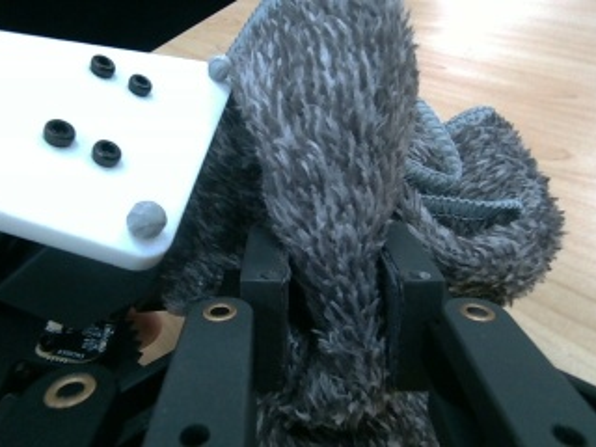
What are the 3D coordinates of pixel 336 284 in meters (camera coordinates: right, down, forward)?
(0.007, 0.012, 0.080)

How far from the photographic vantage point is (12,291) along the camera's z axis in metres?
0.073

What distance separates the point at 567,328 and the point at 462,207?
0.119m

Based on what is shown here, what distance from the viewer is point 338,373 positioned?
82 millimetres

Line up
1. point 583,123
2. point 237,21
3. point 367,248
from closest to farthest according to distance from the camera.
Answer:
1. point 367,248
2. point 583,123
3. point 237,21

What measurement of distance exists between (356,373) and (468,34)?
37.7 centimetres

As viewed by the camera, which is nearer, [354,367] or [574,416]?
[574,416]

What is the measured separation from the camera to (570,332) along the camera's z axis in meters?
0.186

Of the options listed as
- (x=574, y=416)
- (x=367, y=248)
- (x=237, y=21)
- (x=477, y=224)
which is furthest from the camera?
(x=237, y=21)

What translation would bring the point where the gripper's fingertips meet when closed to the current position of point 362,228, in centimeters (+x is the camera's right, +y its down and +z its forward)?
(0.6, -0.6, -3.3)

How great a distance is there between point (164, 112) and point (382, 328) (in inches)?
2.34

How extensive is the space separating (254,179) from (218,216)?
1.2cm

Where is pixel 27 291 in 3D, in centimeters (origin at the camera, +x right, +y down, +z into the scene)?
(-5.0, 1.3, 7.3)

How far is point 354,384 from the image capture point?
0.266ft

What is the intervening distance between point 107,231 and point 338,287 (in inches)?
1.72

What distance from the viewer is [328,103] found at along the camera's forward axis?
78 mm

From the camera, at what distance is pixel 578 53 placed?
32.2cm

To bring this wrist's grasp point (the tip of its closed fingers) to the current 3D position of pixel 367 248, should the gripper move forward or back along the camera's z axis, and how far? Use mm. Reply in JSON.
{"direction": "back", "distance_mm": 32}

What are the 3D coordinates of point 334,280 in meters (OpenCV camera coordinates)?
(0.007, 0.011, 0.080)

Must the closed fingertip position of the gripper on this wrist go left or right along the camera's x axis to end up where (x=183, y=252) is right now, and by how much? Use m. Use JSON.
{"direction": "left", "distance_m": 0.035}

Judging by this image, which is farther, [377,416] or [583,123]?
[583,123]

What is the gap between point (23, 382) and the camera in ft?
0.281

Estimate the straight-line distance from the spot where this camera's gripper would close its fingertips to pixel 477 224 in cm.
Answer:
4.4

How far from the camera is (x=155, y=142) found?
2.72 inches

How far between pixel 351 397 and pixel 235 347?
0.033 metres

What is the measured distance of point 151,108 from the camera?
73 mm

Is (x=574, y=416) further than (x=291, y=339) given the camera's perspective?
No
